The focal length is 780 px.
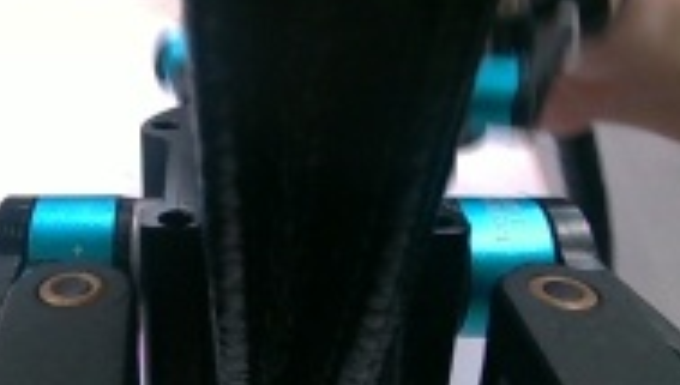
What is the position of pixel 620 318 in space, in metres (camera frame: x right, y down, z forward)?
(0.024, 0.011, 0.075)

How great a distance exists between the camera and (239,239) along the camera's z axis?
66 millimetres

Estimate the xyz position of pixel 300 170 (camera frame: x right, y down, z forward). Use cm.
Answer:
(-0.3, -0.2, 6.2)

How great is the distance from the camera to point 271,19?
0.053m

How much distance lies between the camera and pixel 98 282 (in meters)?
0.076

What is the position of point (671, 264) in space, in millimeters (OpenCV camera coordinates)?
(650, 142, 1710)

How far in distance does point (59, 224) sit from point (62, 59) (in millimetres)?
411

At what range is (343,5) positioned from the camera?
0.174 feet

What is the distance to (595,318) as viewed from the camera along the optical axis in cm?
7.5

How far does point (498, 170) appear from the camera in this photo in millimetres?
458

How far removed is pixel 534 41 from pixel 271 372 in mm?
168

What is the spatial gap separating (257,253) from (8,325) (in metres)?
0.023

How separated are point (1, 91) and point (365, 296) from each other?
1.300ft

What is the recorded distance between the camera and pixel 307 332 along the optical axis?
0.073 meters

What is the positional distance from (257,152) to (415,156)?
1.2 cm

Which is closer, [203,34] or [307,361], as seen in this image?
[203,34]

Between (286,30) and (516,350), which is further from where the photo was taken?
(516,350)

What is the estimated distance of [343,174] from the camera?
6.2 centimetres

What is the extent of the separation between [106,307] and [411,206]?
0.030 metres

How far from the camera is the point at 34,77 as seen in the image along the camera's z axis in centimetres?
43.8
